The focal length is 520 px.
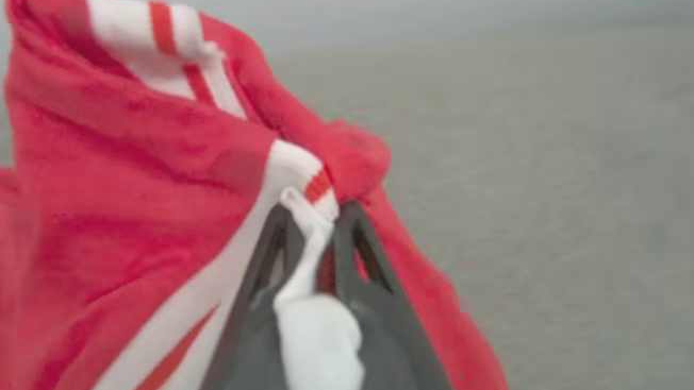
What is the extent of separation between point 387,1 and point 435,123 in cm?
18.8

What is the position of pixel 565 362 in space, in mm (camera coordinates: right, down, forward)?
(105, 80, 267)

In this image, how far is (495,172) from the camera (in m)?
0.329

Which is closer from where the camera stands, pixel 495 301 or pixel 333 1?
pixel 495 301

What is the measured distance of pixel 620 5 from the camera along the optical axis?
583mm

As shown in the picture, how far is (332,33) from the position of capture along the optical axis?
1.602 feet

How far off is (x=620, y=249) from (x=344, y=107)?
0.598 ft

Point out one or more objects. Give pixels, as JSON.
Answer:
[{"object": "garment", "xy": [100, 216]}]

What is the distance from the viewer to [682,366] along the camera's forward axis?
0.277 metres

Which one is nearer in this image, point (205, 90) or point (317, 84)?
point (205, 90)

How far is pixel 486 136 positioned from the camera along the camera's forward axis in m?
0.346

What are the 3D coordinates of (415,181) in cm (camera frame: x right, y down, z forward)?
(4.0, -0.8, 31.6)

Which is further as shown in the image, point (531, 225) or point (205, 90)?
point (531, 225)

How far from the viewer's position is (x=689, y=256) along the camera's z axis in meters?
0.316

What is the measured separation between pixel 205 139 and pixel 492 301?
192 millimetres

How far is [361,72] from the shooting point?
0.366 meters

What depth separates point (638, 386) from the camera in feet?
0.878

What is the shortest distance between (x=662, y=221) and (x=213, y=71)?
29.7 centimetres
